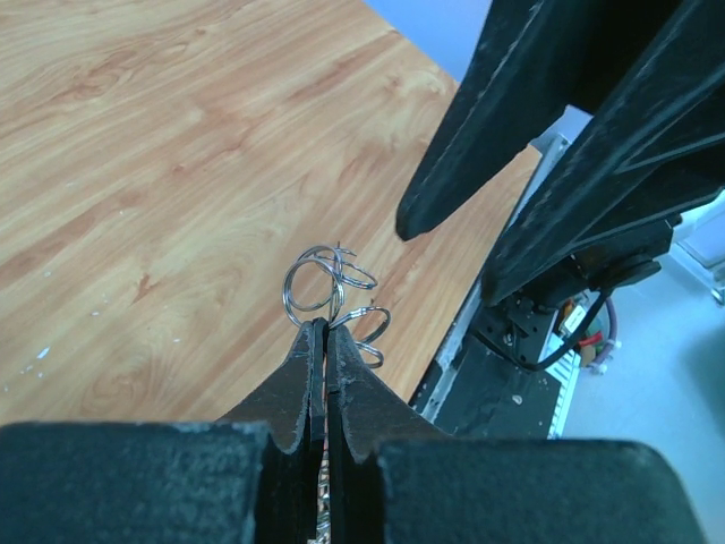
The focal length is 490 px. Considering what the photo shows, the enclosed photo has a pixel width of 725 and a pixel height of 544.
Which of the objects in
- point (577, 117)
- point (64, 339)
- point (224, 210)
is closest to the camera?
point (64, 339)

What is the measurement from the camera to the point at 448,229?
0.507 m

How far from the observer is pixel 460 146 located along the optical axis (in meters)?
0.117

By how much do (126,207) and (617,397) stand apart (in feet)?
1.578

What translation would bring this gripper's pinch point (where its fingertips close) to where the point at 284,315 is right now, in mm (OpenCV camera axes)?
(-48, 14, 221)

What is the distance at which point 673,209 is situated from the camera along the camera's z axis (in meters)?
0.137

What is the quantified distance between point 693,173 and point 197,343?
0.942 ft

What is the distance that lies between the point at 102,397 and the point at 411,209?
252 millimetres

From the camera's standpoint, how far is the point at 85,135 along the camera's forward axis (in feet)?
1.194

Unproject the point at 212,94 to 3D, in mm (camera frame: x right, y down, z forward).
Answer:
(-140, -165, 447)

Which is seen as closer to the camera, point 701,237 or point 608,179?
point 608,179

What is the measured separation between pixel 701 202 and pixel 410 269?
320mm

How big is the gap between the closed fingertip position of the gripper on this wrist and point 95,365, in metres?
0.212

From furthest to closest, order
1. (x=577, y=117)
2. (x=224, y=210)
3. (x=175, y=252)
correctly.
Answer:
(x=577, y=117)
(x=224, y=210)
(x=175, y=252)

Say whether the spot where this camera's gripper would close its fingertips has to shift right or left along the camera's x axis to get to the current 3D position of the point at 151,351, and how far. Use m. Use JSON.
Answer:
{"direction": "left", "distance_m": 0.127}

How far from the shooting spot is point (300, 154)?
1.513ft

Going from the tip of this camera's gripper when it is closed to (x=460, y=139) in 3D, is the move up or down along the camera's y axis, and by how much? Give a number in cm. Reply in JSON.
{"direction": "up", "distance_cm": 5.0}

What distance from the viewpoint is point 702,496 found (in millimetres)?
481

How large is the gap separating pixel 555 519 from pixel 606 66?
0.146 metres

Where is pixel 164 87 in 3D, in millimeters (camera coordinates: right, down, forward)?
(-176, -164, 425)

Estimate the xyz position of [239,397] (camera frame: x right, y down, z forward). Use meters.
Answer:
(-0.083, 0.084, 0.324)

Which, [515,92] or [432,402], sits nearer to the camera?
[515,92]

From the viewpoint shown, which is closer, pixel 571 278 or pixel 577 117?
pixel 571 278

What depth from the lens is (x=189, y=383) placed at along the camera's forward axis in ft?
1.024

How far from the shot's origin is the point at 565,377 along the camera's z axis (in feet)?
1.556

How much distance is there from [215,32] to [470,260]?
1.144ft

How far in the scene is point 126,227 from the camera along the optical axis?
1.129 feet
